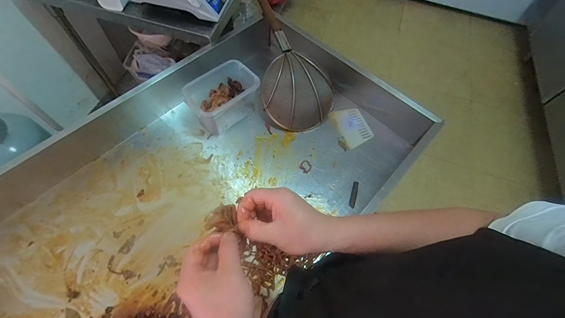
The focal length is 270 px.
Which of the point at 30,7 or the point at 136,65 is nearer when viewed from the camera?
the point at 30,7

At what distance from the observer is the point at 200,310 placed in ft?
0.89

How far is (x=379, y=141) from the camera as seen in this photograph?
966 millimetres

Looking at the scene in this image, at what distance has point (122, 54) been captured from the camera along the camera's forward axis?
150.7 centimetres

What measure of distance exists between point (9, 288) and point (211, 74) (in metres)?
0.79

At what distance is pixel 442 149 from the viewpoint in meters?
1.50

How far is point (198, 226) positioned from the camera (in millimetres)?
811

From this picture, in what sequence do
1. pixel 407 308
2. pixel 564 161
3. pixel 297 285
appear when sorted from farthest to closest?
pixel 564 161 → pixel 297 285 → pixel 407 308

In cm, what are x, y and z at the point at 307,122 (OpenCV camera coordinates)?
(8.8, -12.8, 94.3)

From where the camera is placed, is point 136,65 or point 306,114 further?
point 136,65

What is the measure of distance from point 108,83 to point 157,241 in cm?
101.3

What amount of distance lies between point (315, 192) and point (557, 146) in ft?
3.17

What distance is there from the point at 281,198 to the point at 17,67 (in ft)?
4.23

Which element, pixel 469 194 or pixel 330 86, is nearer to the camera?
pixel 330 86

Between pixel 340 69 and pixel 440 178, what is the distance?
2.860 ft

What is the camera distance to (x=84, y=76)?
1.28 meters

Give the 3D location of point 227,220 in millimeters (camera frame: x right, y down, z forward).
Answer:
(-68, 76, 333)

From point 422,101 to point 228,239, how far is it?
6.462 feet

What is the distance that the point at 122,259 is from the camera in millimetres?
741

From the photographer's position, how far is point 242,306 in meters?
0.28

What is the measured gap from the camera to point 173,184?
861 mm

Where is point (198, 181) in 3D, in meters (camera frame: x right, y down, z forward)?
(-0.273, 0.073, 0.870)

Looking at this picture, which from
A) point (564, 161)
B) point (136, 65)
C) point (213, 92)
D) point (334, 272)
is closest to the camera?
point (334, 272)
